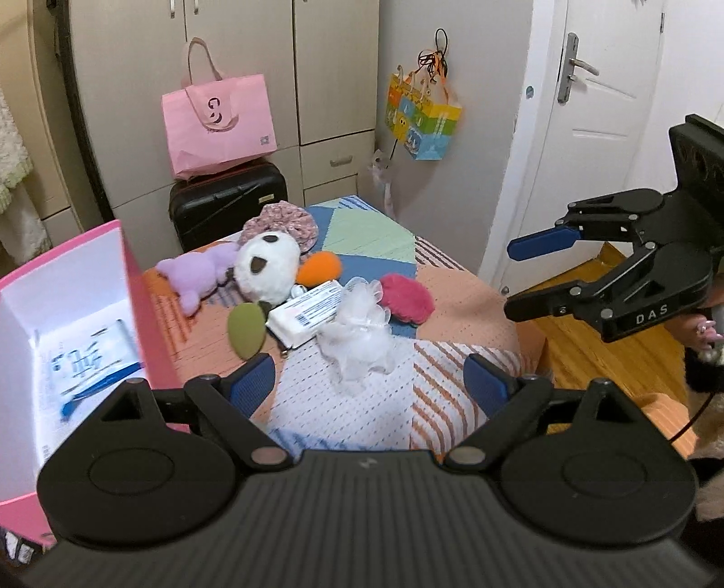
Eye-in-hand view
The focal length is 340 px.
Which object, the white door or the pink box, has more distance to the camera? white door
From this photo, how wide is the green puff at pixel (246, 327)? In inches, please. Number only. 1.6
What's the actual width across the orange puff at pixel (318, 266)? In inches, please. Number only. 1.4
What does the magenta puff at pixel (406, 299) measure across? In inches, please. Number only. 1.7
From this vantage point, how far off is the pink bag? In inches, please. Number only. 31.9
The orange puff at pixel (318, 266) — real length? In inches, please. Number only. 2.0
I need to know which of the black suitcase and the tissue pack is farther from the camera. black suitcase
